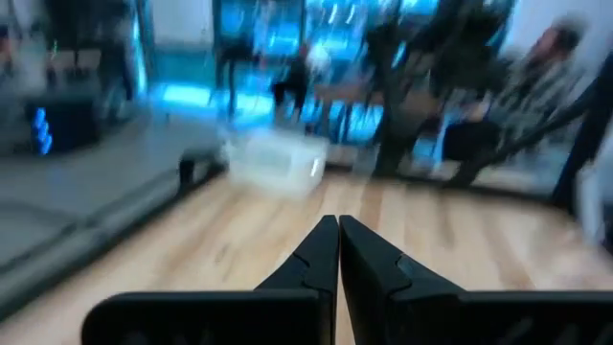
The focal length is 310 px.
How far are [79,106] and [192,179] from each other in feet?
11.067

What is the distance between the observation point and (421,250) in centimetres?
49.1

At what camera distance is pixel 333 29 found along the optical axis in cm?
345.0

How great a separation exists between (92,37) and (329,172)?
4318mm

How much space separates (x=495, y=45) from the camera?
41.5cm

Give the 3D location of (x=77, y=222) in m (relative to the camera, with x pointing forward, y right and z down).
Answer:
(1.983, -1.501, 0.304)

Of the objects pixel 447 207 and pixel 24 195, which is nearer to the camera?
pixel 447 207

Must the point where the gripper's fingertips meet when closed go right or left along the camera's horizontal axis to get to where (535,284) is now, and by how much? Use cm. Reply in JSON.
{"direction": "right", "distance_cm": 31.0}

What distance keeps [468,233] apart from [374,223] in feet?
0.548

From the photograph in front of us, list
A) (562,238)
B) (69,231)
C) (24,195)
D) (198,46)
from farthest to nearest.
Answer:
(198,46), (24,195), (69,231), (562,238)

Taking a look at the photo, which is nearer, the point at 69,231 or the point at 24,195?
the point at 69,231

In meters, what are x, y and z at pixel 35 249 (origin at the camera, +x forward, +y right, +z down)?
(1.707, -1.522, 0.411)

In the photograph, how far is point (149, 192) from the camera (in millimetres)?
2430

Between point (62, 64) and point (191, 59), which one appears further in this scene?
point (191, 59)

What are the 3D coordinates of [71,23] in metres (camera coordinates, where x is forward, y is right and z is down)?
(3.517, -2.730, -1.744)

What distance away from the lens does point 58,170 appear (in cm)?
271.3

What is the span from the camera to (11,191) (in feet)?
7.555

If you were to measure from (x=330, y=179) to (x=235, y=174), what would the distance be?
21.6 centimetres

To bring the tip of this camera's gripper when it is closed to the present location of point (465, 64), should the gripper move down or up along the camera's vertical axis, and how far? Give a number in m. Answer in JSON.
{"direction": "up", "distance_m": 0.164}

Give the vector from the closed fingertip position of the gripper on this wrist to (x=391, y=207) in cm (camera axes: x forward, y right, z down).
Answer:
(50.6, 15.2, 4.4)

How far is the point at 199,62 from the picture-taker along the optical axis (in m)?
4.249

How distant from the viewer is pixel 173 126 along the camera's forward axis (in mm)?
4083

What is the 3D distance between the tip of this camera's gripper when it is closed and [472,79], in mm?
386

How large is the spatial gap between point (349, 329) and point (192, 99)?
4575 mm

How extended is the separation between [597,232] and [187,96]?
4.659 metres

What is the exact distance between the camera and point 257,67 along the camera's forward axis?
12.908 ft

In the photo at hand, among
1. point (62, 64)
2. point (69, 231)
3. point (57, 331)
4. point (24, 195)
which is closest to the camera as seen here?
point (57, 331)
